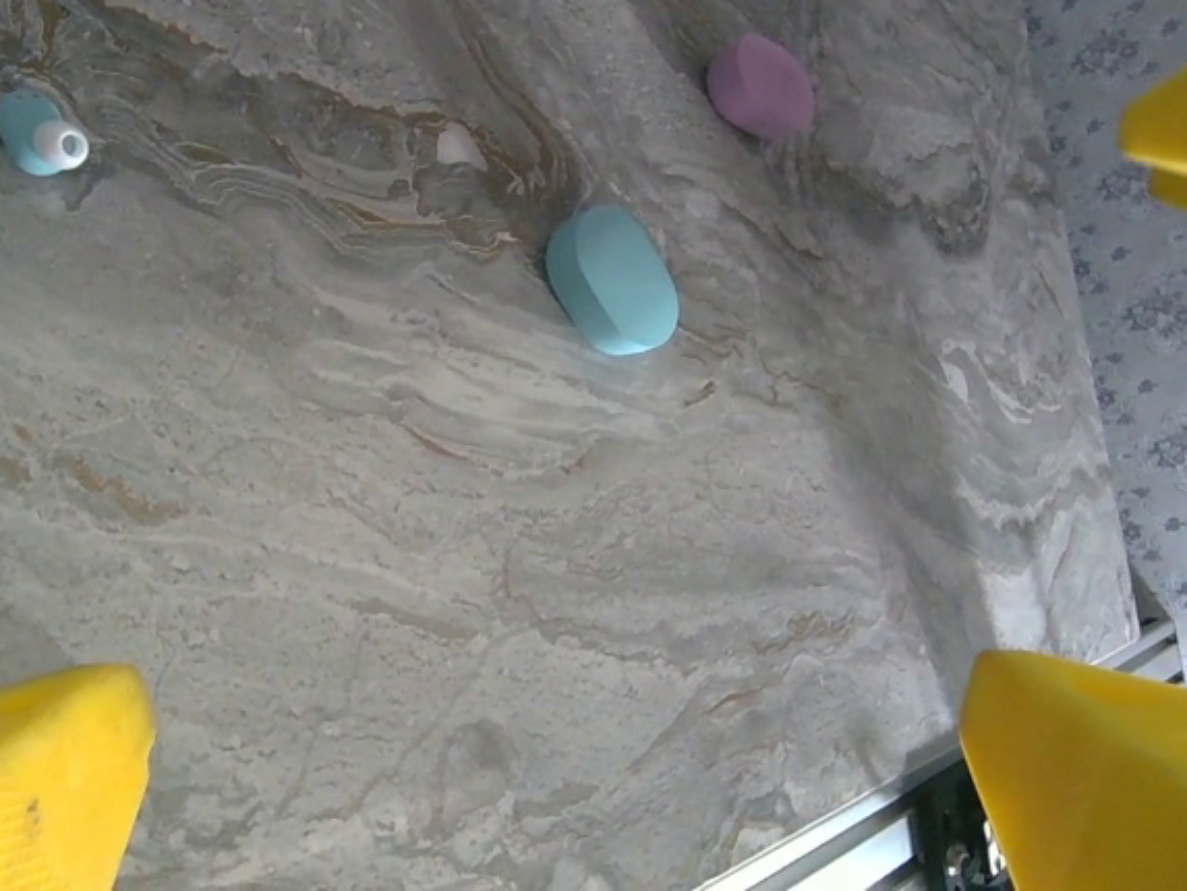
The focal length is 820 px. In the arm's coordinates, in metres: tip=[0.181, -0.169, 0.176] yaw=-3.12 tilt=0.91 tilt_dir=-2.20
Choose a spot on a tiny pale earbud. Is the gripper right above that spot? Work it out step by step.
Tiny pale earbud: at (460, 148)
Going straight down, the gripper lands at: (183, 633)
Error right in the picture ≈ 0.082 m
Error up in the picture ≈ 0.173 m
Picture right, in the arm's axes = (cos(yaw), sin(yaw)) = (cos(-3.12), sin(-3.12)) = (-1.000, -0.022)
Picture up, in the arm's axes = (-sin(yaw), cos(yaw)) = (0.022, -1.000)
Move = error right × picture right + error up × picture up = 0.082 × (-1.000, -0.022) + 0.173 × (0.022, -1.000) = (-0.078, -0.175) m
Goal = tip + move = (0.181, -0.169) + (-0.078, -0.175) = (0.103, -0.344) m
Distance to move = √((-0.078)² + (-0.175)²) = 0.192 m
Lined up (within 0.02 m)? 0.192 ≥ 0.02, so no
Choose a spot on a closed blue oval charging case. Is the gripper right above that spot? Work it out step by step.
Closed blue oval charging case: at (614, 278)
Going straight down, the gripper lands at: (183, 633)
Error right in the picture ≈ 0.136 m
Error up in the picture ≈ 0.125 m
Picture right, in the arm's axes = (cos(yaw), sin(yaw)) = (cos(-3.12), sin(-3.12)) = (-1.000, -0.022)
Picture up, in the arm's axes = (-sin(yaw), cos(yaw)) = (0.022, -1.000)
Move = error right × picture right + error up × picture up = 0.136 × (-1.000, -0.022) + 0.125 × (0.022, -1.000) = (-0.133, -0.128) m
Goal = tip + move = (0.181, -0.169) + (-0.133, -0.128) = (0.048, -0.297) m
Distance to move = √((-0.133)² + (-0.128)²) = 0.185 m
Lined up (within 0.02 m)? 0.185 ≥ 0.02, so no
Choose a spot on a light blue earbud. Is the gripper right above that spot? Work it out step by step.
Light blue earbud: at (38, 131)
Going straight down, the gripper lands at: (183, 633)
Error right in the picture ≈ -0.051 m
Error up in the picture ≈ 0.125 m
Picture right, in the arm's axes = (cos(yaw), sin(yaw)) = (cos(-3.12), sin(-3.12)) = (-1.000, -0.022)
Picture up, in the arm's axes = (-sin(yaw), cos(yaw)) = (0.022, -1.000)
Move = error right × picture right + error up × picture up = -0.051 × (-1.000, -0.022) + 0.125 × (0.022, -1.000) = (0.054, -0.124) m
Goal = tip + move = (0.181, -0.169) + (0.054, -0.124) = (0.235, -0.293) m
Distance to move = √(0.054² + (-0.124)²) = 0.135 m
Lined up (within 0.02 m)? 0.135 ≥ 0.02, so no
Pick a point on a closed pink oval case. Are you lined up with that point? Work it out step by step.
Closed pink oval case: at (763, 85)
Going straight down, the gripper lands at: (183, 633)
Error right in the picture ≈ 0.232 m
Error up in the picture ≈ 0.245 m
Picture right, in the arm's axes = (cos(yaw), sin(yaw)) = (cos(-3.12), sin(-3.12)) = (-1.000, -0.022)
Picture up, in the arm's axes = (-sin(yaw), cos(yaw)) = (0.022, -1.000)
Move = error right × picture right + error up × picture up = 0.232 × (-1.000, -0.022) + 0.245 × (0.022, -1.000) = (-0.227, -0.250) m
Goal = tip + move = (0.181, -0.169) + (-0.227, -0.250) = (-0.046, -0.419) m
Distance to move = √((-0.227)² + (-0.250)²) = 0.338 m
Lined up (within 0.02 m)? 0.338 ≥ 0.02, so no
